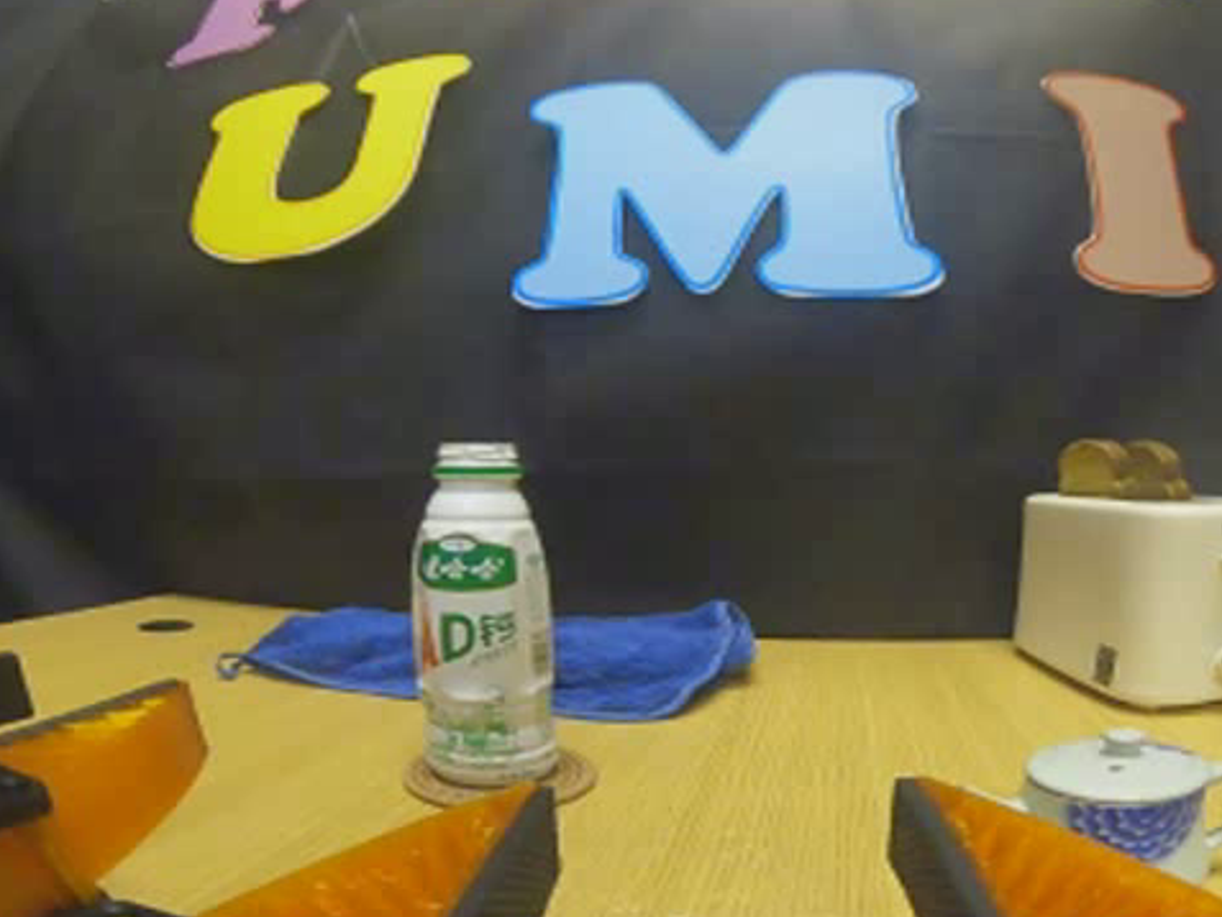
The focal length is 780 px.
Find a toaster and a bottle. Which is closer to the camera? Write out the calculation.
Toaster: at (1151, 610), depth ≈ 43.8 cm
Bottle: at (480, 598), depth ≈ 33.1 cm
Compare the depths: 33.1 < 43.8
Answer: bottle
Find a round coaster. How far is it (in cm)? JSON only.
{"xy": [572, 769], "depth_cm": 39.9}
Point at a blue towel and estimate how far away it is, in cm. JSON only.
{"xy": [639, 662], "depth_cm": 55.5}
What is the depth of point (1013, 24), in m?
0.556
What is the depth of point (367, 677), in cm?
55.6
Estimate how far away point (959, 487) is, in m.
0.640
